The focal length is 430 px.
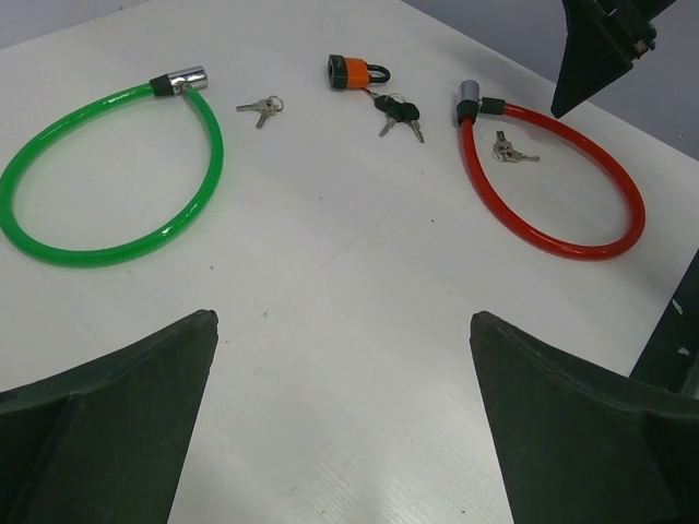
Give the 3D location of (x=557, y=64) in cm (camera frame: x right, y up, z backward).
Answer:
(28.2, 28.0, -57.8)

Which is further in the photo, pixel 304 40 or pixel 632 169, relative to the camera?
pixel 304 40

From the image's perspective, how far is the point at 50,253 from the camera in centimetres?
33.0

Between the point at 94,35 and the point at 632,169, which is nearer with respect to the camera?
the point at 632,169

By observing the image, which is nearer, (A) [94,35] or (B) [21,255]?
(B) [21,255]

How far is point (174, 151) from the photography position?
0.41 m

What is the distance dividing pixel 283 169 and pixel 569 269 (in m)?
0.28

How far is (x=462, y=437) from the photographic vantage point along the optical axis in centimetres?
29.3

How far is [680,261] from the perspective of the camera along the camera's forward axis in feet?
1.32

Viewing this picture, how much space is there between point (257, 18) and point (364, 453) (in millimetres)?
554

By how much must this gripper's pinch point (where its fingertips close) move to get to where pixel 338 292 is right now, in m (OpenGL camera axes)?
(-0.008, -0.001, -0.197)

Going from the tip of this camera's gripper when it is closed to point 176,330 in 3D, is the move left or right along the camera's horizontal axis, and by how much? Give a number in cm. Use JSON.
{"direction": "left", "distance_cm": 4.7}

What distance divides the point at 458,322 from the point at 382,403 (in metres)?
0.09

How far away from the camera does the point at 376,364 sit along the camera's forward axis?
316mm

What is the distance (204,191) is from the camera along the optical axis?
37.4 cm

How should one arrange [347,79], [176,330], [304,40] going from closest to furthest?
1. [176,330]
2. [347,79]
3. [304,40]

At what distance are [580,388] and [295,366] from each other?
247 mm

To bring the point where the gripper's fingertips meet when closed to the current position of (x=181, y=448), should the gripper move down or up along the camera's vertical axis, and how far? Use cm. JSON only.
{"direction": "down", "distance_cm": 3.4}

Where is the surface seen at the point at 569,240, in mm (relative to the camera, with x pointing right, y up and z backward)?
(206, 26, -401)

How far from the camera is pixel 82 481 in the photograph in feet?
0.25

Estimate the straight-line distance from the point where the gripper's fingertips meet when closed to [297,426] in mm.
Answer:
167

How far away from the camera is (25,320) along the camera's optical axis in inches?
12.12

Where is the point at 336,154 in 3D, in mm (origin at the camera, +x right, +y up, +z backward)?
(-16, 116, -434)

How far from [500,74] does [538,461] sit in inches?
21.84

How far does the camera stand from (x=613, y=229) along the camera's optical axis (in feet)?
1.36

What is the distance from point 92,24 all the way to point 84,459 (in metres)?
0.62

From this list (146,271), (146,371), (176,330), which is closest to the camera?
(146,371)
